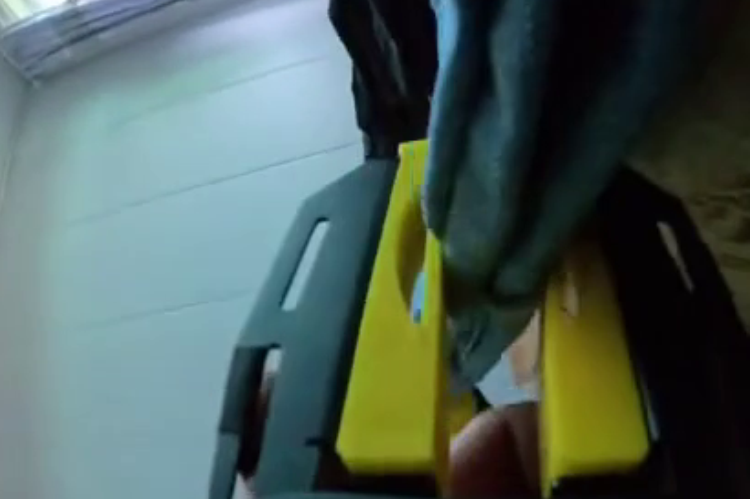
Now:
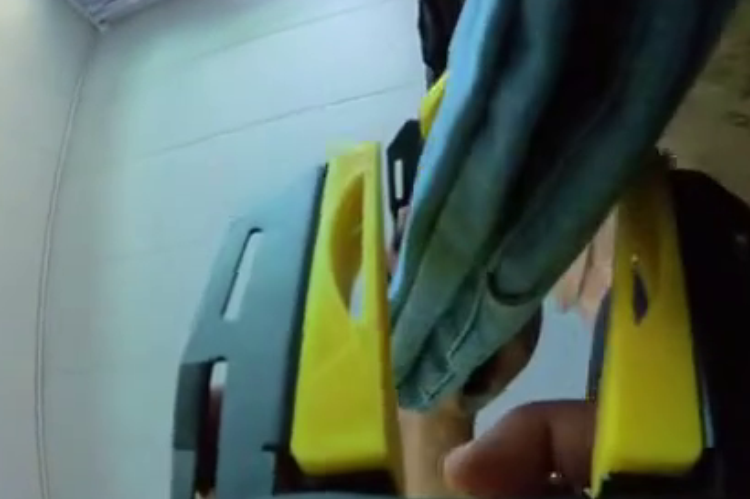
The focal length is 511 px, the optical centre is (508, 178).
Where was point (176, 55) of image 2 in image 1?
[110, 115]
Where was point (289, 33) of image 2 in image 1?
[224, 93]
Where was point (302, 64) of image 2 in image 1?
[237, 126]
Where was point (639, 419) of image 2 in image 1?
moved
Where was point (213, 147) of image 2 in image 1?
[146, 212]
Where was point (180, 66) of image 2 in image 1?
[114, 127]
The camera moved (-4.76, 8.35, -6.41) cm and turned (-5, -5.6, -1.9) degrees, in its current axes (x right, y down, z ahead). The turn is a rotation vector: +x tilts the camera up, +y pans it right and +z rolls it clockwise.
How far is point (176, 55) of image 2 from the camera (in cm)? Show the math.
Same point in image 1: (110, 115)
Lens distortion: too large to triangulate
Estimated depth ≈ 284.1 cm
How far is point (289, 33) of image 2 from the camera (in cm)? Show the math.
Same point in image 1: (224, 93)
Lens distortion: too large to triangulate
Estimated depth ≈ 274.5 cm
